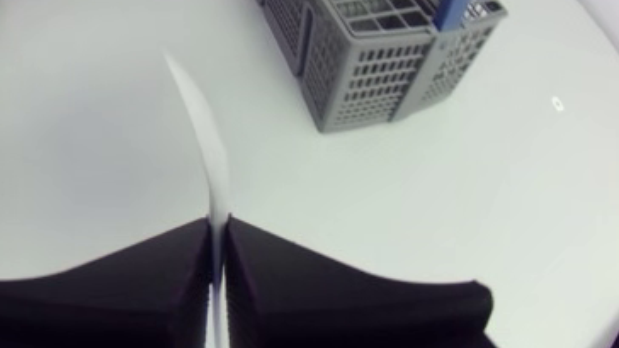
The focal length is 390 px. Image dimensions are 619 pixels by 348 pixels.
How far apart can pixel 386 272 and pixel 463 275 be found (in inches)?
2.70

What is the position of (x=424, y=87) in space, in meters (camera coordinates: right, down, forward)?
(0.093, -0.065, 0.294)

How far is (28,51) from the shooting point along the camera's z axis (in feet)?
1.030

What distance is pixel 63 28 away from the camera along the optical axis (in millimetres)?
333

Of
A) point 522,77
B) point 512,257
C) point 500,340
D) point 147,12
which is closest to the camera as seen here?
point 500,340

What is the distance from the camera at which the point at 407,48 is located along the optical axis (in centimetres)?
24.4

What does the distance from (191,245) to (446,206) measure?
10.91 inches

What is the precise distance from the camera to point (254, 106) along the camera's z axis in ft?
1.069

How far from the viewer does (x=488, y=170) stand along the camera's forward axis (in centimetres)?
33.6

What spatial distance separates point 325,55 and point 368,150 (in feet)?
0.311

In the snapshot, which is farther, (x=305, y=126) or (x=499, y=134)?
(x=499, y=134)

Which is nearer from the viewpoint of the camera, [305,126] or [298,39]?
[298,39]

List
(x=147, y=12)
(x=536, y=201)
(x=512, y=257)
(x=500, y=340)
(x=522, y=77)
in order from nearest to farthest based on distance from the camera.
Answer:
1. (x=500, y=340)
2. (x=512, y=257)
3. (x=536, y=201)
4. (x=147, y=12)
5. (x=522, y=77)

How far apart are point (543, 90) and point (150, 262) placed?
0.466m

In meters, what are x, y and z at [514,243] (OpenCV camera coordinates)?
(0.187, 0.066, 0.310)

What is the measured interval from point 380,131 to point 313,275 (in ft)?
0.930

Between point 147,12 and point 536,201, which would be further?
point 147,12

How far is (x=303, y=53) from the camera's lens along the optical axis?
0.304 metres

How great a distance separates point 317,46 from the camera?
0.269 meters

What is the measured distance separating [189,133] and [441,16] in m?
0.214

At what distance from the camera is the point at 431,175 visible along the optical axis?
32.4 cm

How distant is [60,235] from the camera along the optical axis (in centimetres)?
25.3

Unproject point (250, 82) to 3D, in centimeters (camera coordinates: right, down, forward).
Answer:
(-5.1, -8.2, 33.6)
